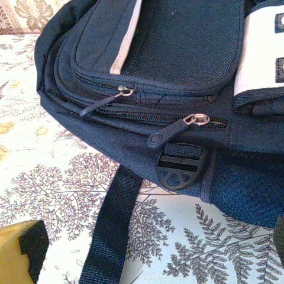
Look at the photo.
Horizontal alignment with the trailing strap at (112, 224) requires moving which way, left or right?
Left.
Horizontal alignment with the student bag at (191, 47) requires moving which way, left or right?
Right.
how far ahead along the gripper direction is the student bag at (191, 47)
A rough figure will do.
144 millimeters.
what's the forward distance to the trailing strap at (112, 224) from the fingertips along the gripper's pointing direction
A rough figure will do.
55 millimeters.
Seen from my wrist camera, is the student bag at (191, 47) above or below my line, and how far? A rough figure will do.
Up by 61 millimeters.
